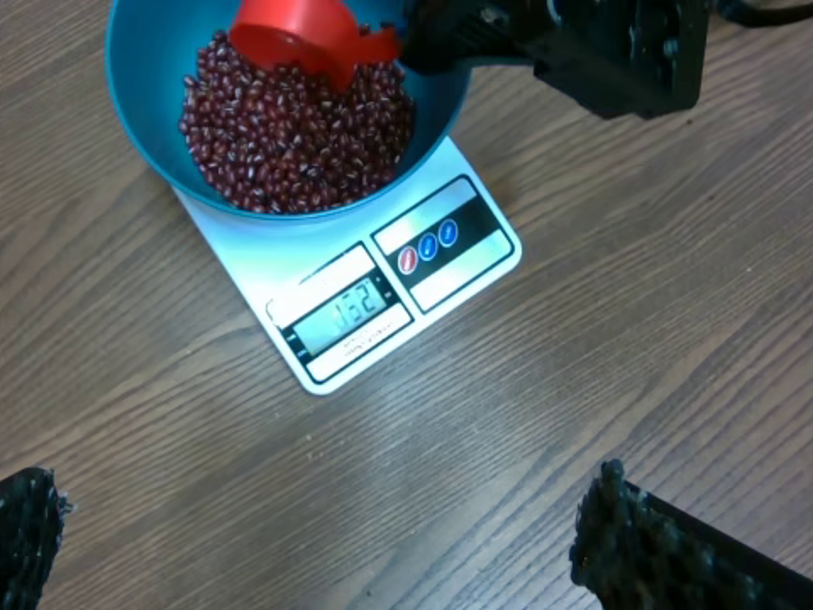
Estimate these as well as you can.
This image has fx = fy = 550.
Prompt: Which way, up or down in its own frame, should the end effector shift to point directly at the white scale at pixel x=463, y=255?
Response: down

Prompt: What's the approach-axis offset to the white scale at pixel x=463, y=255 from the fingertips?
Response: 9.0 inches

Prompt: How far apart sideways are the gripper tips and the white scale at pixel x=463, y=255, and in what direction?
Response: 3.1 inches right

